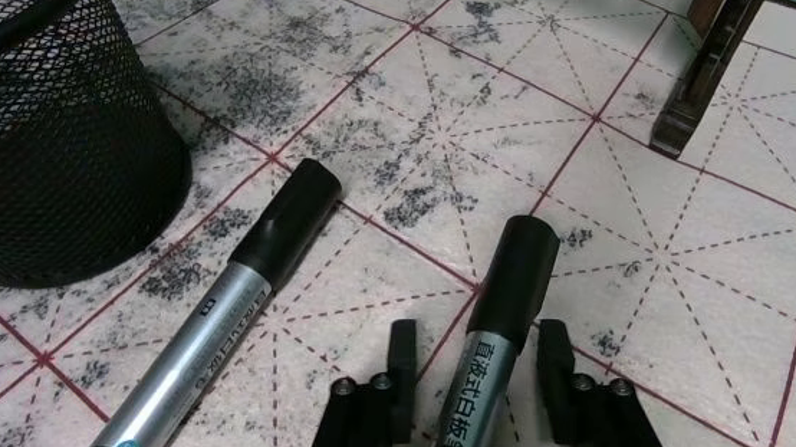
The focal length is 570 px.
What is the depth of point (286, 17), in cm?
28.5
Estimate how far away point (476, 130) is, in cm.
24.3
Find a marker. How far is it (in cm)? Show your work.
Pixel: (265, 259)
Edge pixels: (178, 332), (221, 363)
Size in the image = sqrt((221 - 178)^2 + (363 - 332)^2) = 53 px
Physical size ≈ 1.6 cm
Distance = focal length * physical size / size in the image = 570 * 1.6 / 53 = 17.2 cm
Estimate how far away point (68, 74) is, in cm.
15.0
